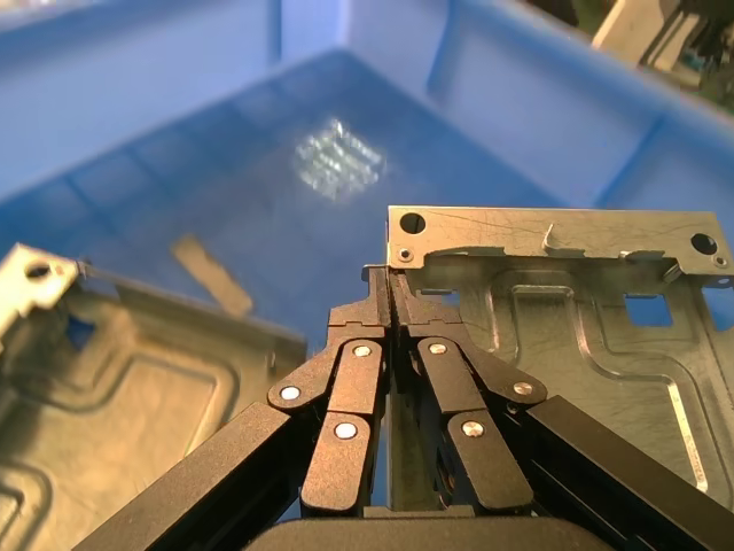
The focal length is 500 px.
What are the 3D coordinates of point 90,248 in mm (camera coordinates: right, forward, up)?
(-137, 246, 13)

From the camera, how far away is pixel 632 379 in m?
0.157

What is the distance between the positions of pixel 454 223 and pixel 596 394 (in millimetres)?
71

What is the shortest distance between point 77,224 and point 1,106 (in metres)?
0.061

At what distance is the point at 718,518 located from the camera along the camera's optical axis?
0.234 ft

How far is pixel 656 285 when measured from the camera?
0.564 ft

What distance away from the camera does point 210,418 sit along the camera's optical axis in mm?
199

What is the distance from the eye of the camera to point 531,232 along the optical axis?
171mm

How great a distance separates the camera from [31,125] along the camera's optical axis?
242 mm

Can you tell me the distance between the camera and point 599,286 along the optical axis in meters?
0.172

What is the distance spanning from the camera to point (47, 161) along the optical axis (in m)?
0.258

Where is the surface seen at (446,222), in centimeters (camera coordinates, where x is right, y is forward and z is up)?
(2.7, 17.2, 1.8)

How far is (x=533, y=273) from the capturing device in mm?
174

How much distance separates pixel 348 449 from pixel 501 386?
1.41 inches

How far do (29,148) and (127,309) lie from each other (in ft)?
0.351

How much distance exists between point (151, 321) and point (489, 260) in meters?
0.144

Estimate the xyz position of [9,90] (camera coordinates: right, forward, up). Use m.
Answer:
(-0.163, 0.226, 0.085)
